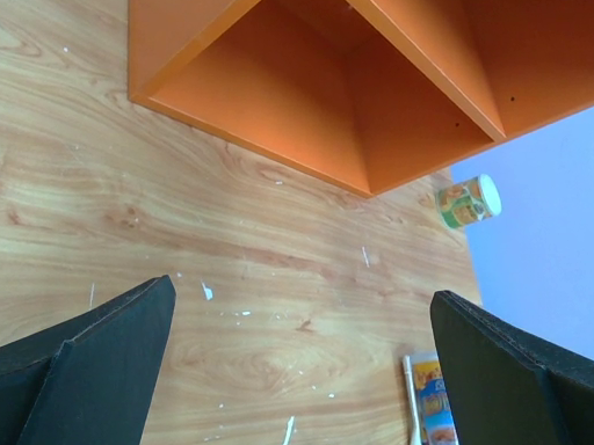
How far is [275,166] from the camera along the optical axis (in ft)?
1.574

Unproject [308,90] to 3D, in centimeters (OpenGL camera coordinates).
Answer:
(1.3, 16.0, -55.7)

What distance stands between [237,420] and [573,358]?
29.6 cm

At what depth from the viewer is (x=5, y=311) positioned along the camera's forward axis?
248mm

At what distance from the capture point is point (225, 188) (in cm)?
41.2

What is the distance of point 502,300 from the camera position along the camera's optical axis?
84.8cm

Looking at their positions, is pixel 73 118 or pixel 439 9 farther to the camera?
pixel 439 9

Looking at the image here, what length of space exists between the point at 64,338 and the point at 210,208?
30.0cm

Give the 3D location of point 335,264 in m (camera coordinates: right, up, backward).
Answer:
(0.043, -0.047, -0.505)

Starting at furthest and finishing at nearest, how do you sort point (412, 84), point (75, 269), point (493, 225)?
1. point (493, 225)
2. point (412, 84)
3. point (75, 269)

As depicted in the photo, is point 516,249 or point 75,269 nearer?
point 75,269

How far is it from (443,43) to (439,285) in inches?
15.70

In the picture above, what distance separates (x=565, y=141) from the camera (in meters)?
0.840

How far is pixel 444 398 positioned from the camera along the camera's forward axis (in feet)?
1.606

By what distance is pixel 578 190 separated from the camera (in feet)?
2.646

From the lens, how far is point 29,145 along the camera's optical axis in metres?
0.290

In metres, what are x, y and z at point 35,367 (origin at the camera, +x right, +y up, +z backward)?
(-0.045, -0.025, -0.077)

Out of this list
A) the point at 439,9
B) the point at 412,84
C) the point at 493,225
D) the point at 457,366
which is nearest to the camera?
the point at 457,366

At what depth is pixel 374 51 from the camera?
0.639 metres

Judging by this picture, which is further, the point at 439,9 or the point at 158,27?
the point at 439,9

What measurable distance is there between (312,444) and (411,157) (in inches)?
13.87

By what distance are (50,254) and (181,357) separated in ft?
0.368

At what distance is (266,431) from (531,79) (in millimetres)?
440
